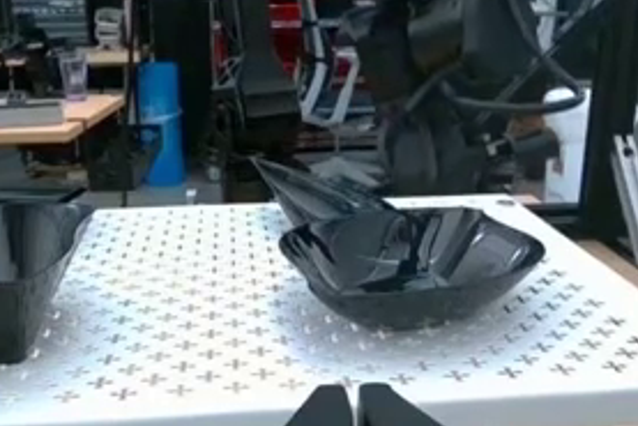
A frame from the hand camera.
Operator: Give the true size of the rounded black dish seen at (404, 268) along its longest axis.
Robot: Probably 77 mm.
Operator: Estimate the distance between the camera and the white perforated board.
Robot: Roughly 240 mm.
